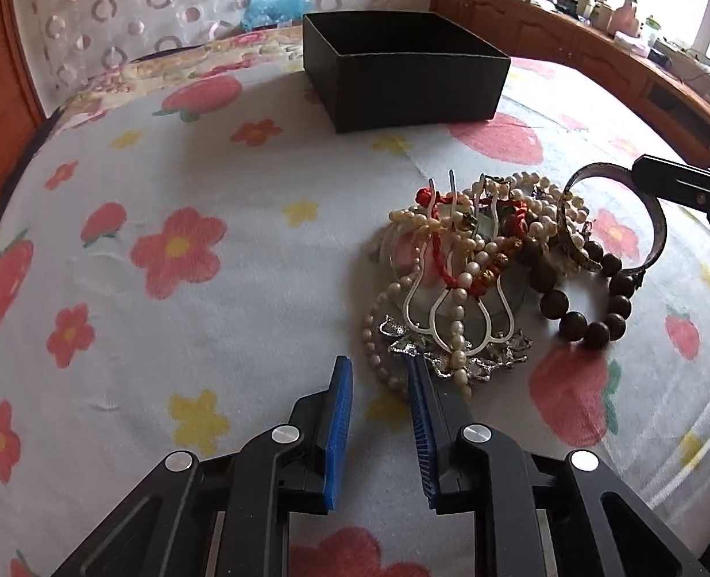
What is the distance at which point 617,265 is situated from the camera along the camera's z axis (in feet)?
0.500

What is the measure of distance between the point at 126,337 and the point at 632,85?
150.9 centimetres

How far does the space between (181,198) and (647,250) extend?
29.9 centimetres

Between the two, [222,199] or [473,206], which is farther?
[222,199]

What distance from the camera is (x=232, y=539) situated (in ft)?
0.146

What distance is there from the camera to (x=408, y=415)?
124 mm

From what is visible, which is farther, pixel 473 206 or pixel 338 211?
pixel 338 211

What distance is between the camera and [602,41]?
0.849m

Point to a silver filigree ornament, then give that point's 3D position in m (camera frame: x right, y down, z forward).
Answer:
(456, 353), at (0.037, 0.024, 0.123)

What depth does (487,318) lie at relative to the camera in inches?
5.12

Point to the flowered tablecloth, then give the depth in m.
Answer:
(198, 187), 0.190 m

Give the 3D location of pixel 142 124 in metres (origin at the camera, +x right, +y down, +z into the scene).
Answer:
(-0.182, -0.134, 0.235)

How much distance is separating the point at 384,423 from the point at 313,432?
0.052 meters

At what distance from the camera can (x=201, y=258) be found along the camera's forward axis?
16.1 cm

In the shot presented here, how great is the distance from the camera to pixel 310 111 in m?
0.236

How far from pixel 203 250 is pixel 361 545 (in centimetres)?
14.6

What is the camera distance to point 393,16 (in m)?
0.252

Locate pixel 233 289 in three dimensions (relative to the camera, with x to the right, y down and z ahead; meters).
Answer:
(-0.055, 0.001, 0.152)

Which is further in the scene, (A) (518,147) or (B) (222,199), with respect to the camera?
(A) (518,147)
